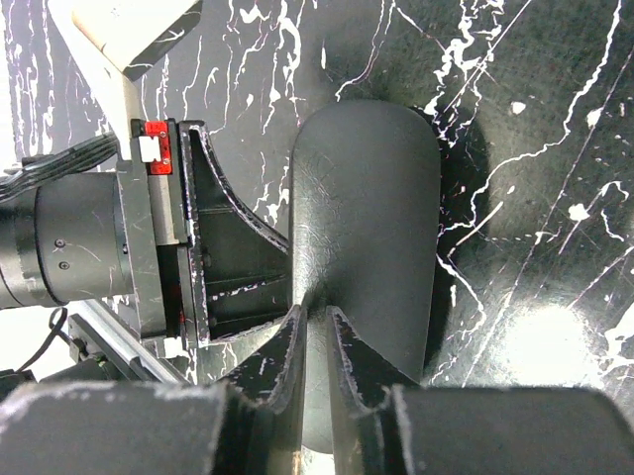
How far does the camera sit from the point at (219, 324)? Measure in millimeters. 187
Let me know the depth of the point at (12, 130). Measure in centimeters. 49.2
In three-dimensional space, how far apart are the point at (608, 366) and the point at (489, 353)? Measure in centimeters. 4.7
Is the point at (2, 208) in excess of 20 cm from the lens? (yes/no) no
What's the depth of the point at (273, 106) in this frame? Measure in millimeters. 232
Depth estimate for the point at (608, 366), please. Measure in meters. 0.158
